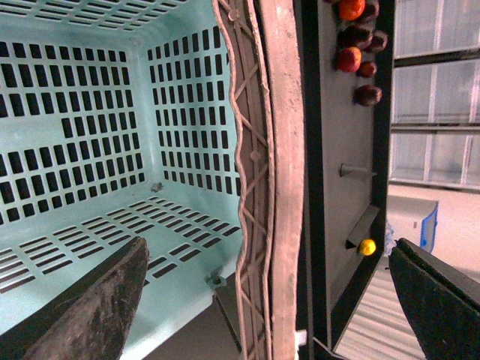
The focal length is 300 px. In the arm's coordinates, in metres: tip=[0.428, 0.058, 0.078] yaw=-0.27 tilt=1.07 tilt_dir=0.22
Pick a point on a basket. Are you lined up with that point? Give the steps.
Basket: at (76, 112)
Where the gripper would land if lowered vertically: (265, 246)
Error right in the image ≈ 0.106 m (measured parallel to the ground, though from here the point appears left of the landing spot)
Error up in the image ≈ 0.072 m
Image right, in the arm's axes = (cos(yaw), sin(yaw)) = (cos(-0.27), sin(-0.27)) = (0.964, -0.267)
Image up, in the arm's axes = (-sin(yaw), cos(yaw)) = (0.267, 0.964)
Move = error right * image right + error up * image up = 0.106 * (0.964, -0.267) + 0.072 * (0.267, 0.964) = (0.121, 0.041) m
Target = tip + move = (0.428, 0.058) + (0.121, 0.041) = (0.549, 0.099) m
Distance to move = sqrt(0.121^2 + 0.041^2) = 0.128 m
Lined up (within 0.02 m)? 0.128 >= 0.02, so no
